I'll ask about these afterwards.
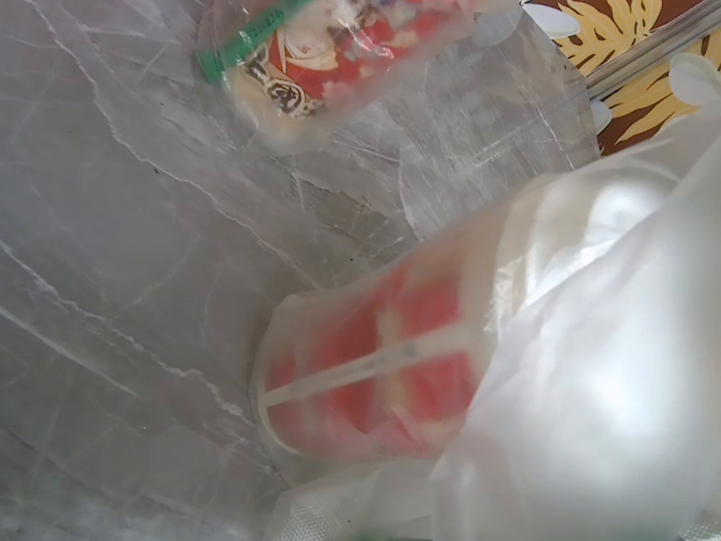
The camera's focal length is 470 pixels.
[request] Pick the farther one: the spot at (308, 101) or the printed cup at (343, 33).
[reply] the spot at (308, 101)
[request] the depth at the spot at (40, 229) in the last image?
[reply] approx. 219 millimetres
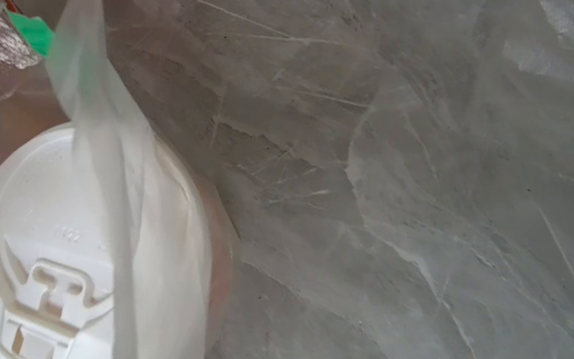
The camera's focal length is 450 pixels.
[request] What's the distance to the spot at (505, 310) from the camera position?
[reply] approx. 327 millimetres
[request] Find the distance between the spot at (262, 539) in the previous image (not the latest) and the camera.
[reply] approx. 225 millimetres
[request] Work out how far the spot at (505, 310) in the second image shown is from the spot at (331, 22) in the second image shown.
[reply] approx. 205 millimetres
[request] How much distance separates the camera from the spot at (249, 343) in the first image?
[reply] approx. 258 millimetres
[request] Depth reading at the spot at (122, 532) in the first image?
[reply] approx. 198 millimetres
